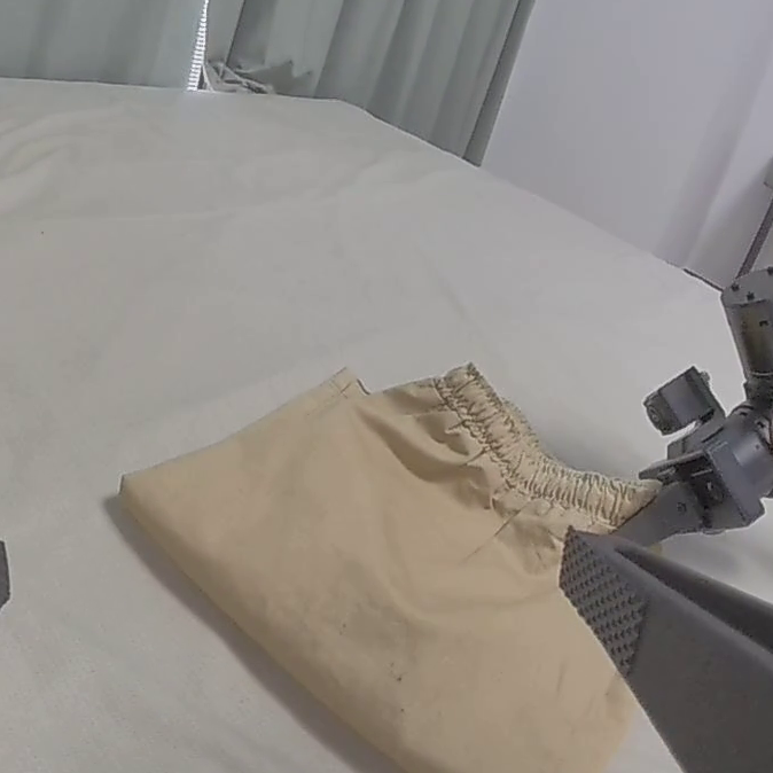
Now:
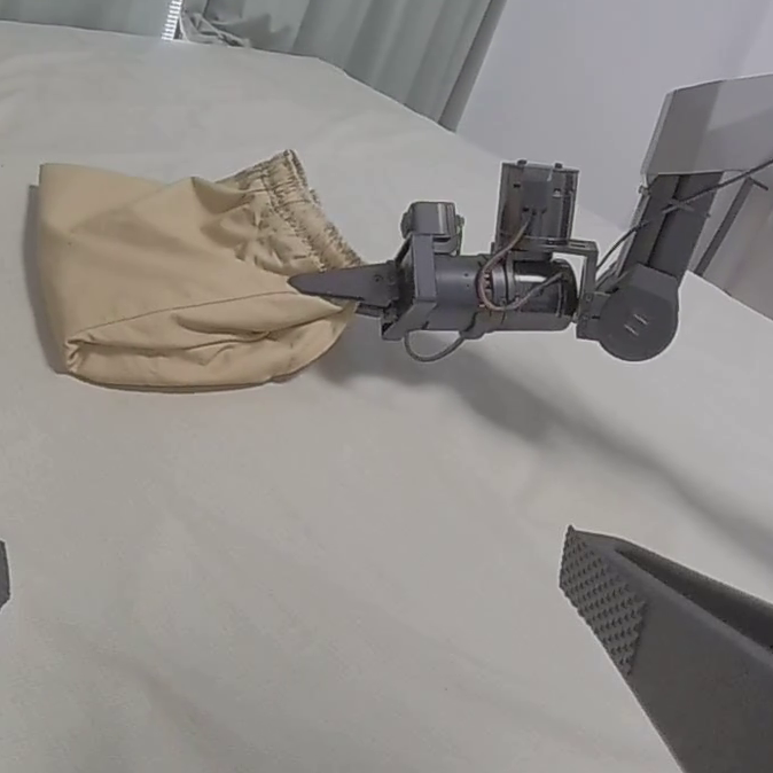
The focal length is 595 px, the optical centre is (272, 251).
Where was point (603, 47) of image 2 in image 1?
[624, 71]
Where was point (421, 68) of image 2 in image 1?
[444, 104]
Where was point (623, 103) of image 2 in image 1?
[647, 126]
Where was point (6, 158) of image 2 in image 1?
[44, 224]
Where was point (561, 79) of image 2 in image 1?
[584, 106]
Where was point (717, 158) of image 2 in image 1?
moved
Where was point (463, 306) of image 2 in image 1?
moved
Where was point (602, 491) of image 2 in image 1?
hidden
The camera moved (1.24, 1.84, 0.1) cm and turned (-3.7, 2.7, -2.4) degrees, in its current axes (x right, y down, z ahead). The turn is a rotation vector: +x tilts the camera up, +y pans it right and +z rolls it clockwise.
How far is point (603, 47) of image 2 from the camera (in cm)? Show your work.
Same point in image 1: (624, 71)
Lens distortion: too large to triangulate
Estimated depth ~ 190.9 cm
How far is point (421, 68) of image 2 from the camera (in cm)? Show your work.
Same point in image 1: (444, 104)
Lens distortion: too large to triangulate
Estimated depth ~ 203.7 cm
